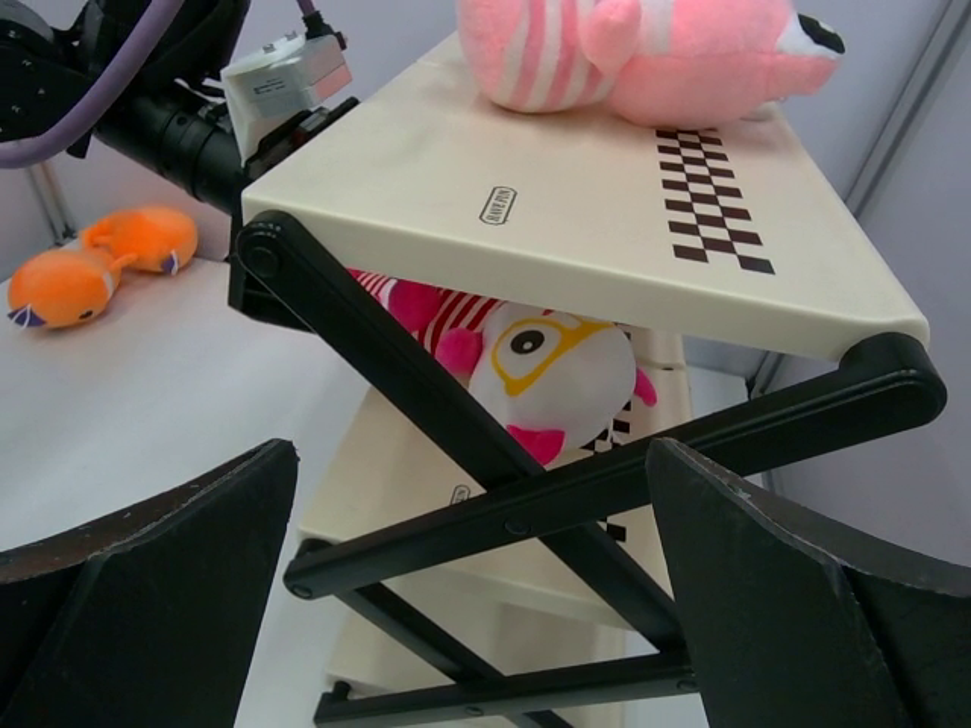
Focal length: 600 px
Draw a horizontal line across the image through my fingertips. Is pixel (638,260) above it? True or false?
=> True.
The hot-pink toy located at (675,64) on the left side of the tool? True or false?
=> False.
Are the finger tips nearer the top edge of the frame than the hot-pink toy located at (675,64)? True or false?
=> False.
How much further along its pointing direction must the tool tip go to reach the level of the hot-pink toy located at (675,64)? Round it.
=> 21 centimeters.
